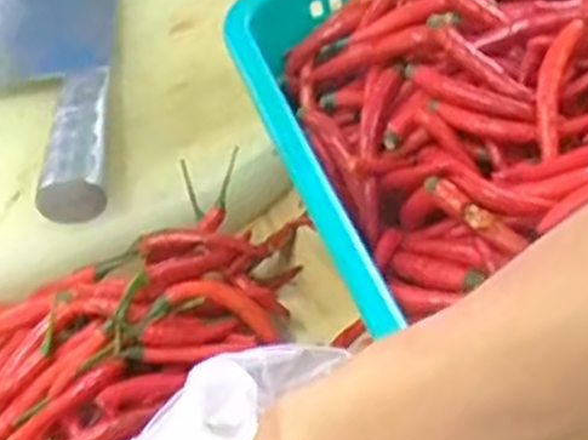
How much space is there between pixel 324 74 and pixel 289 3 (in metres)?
0.044

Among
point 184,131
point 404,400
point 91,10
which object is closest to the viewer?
point 404,400

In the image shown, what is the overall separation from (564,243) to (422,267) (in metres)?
0.145

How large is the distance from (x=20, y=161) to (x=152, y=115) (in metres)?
0.078

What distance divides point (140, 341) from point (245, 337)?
0.168 ft

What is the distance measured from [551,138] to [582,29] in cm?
5.7

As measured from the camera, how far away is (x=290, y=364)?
11.19 inches

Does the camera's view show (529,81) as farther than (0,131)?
No

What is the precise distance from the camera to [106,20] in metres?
0.597

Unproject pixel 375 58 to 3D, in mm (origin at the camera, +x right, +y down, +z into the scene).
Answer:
(39, -78, 448)

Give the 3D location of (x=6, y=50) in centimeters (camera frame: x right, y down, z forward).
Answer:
(-18.2, -10.7, 58.4)

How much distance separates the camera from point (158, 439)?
0.880ft

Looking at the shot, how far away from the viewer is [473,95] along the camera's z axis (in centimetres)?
40.1

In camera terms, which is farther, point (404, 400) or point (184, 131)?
point (184, 131)

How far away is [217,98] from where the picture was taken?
1.748 ft

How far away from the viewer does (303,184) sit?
381 millimetres

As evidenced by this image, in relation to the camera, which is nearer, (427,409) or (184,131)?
(427,409)

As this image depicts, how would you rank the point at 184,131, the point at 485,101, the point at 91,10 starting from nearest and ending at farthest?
the point at 485,101
the point at 184,131
the point at 91,10

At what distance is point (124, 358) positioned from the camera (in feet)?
1.390

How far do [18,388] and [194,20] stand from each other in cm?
26.9

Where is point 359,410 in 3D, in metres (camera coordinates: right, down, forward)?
(0.018, 0.051, 0.250)

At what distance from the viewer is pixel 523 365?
247 mm

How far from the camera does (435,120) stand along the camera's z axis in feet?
1.329
